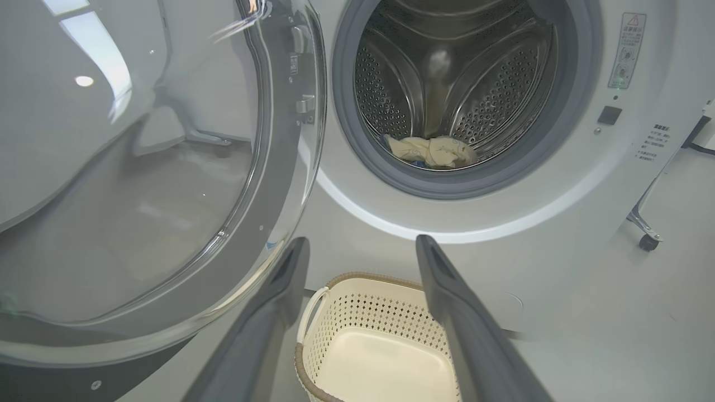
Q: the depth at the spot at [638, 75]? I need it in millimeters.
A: Close to 282 millimeters.
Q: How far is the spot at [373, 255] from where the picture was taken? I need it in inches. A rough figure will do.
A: Around 19 inches.
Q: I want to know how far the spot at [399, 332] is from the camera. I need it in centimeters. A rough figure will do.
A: Looks like 50 centimeters.
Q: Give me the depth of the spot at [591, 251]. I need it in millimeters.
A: Approximately 394 millimeters.
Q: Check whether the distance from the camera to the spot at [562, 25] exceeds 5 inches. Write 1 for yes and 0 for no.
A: 1
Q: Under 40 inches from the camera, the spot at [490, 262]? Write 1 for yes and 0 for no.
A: 1
